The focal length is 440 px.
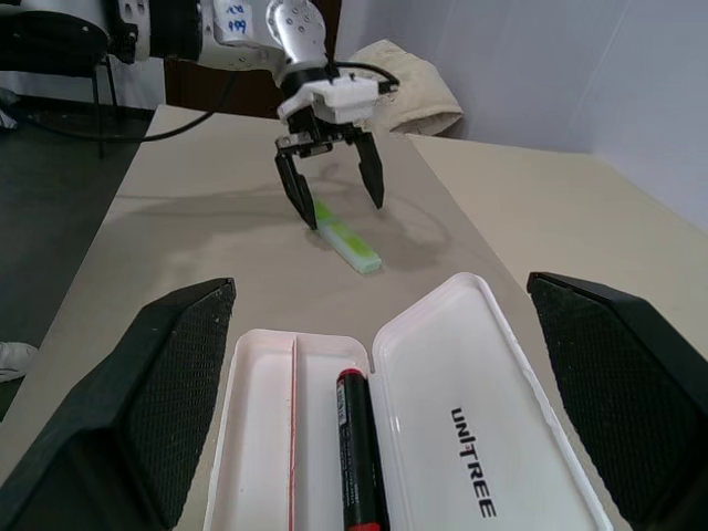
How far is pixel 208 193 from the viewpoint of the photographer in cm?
44.1

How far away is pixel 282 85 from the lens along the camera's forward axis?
0.378 meters

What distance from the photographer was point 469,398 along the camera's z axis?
0.214 m

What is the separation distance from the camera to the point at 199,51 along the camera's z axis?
33.9 centimetres

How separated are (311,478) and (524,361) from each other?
4.99 inches

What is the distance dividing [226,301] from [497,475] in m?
0.149

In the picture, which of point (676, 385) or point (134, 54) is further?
point (134, 54)

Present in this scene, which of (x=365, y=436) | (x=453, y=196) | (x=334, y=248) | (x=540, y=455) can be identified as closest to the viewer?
(x=540, y=455)

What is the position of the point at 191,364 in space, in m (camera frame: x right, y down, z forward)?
(-0.027, 0.017, 0.076)

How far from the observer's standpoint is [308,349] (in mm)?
295

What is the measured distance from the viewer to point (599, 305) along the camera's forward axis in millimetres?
77

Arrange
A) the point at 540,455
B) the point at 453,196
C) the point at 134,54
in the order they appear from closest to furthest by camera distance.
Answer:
the point at 540,455
the point at 134,54
the point at 453,196

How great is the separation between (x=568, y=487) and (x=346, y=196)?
373mm

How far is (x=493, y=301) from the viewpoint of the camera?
9.21 inches

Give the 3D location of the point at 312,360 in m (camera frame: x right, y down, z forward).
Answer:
(-0.024, 0.064, 0.292)

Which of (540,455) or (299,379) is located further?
(299,379)

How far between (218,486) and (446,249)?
30.2 cm

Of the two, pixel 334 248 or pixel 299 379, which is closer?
pixel 299 379

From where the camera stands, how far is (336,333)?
31.9 centimetres

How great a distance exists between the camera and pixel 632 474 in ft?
0.221

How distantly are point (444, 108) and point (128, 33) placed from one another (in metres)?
0.839

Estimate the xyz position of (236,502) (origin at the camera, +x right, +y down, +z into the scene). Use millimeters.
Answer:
(-56, 119, 216)

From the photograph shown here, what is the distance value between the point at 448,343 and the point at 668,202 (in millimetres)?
622
